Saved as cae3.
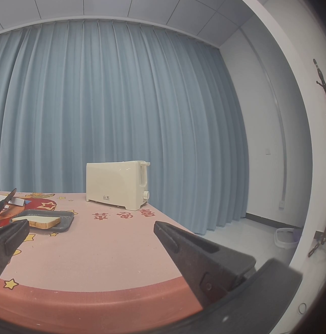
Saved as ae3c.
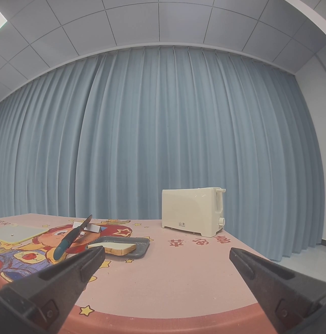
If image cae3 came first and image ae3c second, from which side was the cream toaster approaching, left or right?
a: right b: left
b: left
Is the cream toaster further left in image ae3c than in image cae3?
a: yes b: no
b: no
